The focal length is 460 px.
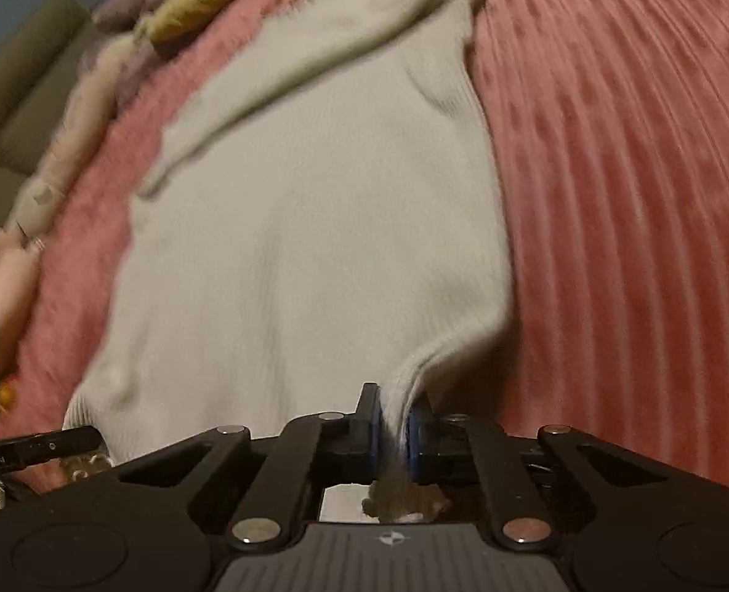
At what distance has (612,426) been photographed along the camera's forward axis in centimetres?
13.3

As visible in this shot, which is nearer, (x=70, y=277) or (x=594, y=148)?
(x=594, y=148)

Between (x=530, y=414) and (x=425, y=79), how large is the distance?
0.191 m

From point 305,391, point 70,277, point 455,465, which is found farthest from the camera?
point 70,277

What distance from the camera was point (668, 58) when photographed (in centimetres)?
15.3

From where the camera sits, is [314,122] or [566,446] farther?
[314,122]

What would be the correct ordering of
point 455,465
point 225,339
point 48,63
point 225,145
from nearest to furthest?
point 455,465 < point 225,339 < point 225,145 < point 48,63

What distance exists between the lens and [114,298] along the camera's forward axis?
39.8 centimetres

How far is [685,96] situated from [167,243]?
37.5cm

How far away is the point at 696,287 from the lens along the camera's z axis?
0.410 feet

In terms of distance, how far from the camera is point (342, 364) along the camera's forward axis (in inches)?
7.84

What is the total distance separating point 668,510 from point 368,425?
68 mm

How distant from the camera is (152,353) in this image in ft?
1.008

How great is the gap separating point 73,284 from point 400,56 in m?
0.559

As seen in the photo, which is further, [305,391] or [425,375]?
[305,391]

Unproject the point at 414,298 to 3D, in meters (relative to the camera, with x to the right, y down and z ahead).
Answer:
(0.021, 0.001, 0.189)

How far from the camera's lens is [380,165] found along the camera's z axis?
235 millimetres

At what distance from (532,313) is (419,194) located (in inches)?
3.11

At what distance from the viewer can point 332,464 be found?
0.091 meters

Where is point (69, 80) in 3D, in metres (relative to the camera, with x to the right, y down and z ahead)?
(-1.249, -0.887, 1.475)

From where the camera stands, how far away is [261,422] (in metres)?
0.223

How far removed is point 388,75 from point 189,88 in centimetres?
50.8

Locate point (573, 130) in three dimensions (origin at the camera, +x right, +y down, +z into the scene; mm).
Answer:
(90, -72, 175)
